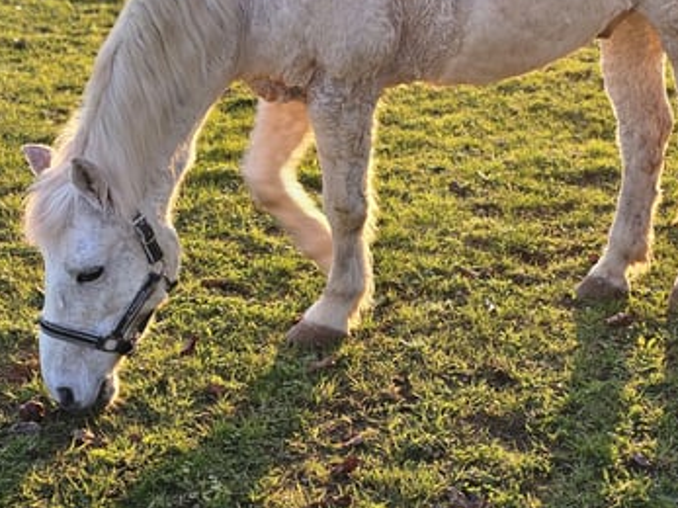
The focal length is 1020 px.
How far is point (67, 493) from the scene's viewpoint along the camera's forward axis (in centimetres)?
336

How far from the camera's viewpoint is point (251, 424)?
12.0 feet

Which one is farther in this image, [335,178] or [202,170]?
[202,170]

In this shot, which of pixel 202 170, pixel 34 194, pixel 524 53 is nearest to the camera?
pixel 34 194

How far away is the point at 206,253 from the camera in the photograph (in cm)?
489

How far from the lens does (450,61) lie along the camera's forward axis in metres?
3.97

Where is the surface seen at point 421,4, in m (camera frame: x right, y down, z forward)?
(0.32, -0.96, 3.83)

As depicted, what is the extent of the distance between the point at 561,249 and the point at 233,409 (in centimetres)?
196

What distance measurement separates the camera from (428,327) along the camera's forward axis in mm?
4318

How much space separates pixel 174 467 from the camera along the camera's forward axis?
11.4ft

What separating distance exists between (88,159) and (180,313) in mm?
1273

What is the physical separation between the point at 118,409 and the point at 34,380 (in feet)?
1.39

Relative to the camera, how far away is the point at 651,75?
4490 millimetres

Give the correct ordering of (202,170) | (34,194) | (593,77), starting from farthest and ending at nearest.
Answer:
(593,77) > (202,170) > (34,194)

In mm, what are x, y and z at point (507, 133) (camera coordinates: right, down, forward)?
(1073, -769, 6431)

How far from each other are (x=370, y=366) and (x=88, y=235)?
52.1 inches

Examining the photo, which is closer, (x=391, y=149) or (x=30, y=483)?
(x=30, y=483)

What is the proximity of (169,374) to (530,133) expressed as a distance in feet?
10.9

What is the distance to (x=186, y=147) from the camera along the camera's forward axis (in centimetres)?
369

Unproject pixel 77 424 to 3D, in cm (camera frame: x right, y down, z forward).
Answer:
(-93, 60, 369)

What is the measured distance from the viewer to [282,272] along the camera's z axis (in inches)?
187

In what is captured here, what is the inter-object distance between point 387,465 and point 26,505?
116 centimetres

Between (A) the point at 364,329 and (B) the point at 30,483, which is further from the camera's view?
(A) the point at 364,329
